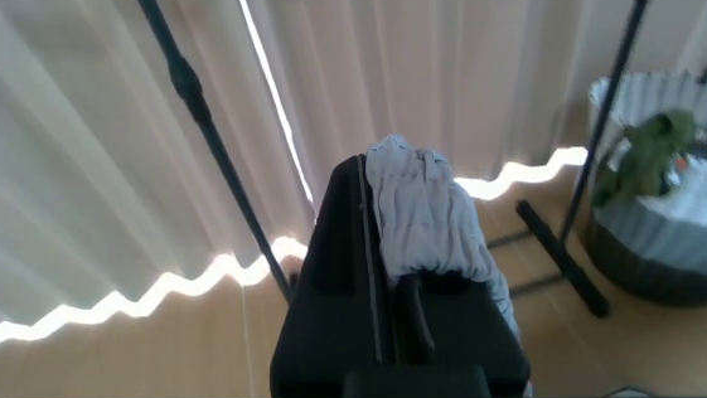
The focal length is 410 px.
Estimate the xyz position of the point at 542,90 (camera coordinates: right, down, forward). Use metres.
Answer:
(0.491, -0.286, 1.069)

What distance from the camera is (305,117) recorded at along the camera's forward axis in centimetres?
99.8

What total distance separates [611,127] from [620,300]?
18.47 inches

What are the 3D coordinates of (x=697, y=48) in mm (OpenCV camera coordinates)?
(867, -381, 1037)

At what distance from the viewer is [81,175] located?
977mm

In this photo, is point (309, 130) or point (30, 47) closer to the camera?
point (30, 47)

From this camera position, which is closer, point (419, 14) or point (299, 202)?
point (419, 14)

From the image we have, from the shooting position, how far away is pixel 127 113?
0.895m

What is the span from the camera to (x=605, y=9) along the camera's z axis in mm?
941

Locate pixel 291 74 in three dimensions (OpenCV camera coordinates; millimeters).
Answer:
(-142, -283, 916)

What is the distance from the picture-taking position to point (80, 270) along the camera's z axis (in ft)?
3.947

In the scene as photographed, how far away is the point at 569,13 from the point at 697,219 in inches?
20.30

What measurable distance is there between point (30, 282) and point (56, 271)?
0.098 meters

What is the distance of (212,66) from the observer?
0.855 meters

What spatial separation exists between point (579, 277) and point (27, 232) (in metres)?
1.489

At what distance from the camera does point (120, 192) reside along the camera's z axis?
102.7cm

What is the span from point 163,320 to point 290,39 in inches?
37.18

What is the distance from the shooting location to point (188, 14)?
780mm

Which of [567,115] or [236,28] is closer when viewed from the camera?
[236,28]

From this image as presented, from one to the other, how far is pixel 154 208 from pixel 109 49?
0.441m

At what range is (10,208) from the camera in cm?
101.0
